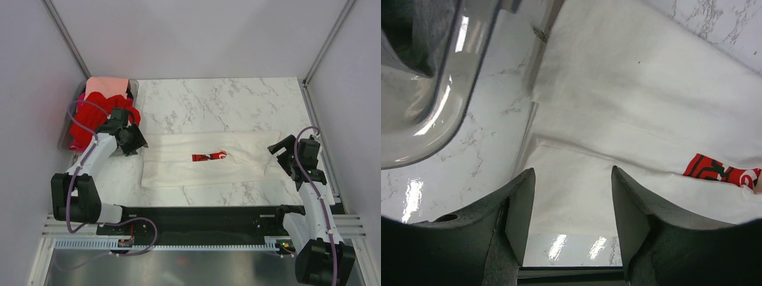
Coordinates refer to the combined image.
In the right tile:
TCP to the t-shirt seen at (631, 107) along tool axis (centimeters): 10
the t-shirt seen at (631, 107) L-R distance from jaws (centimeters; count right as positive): 6
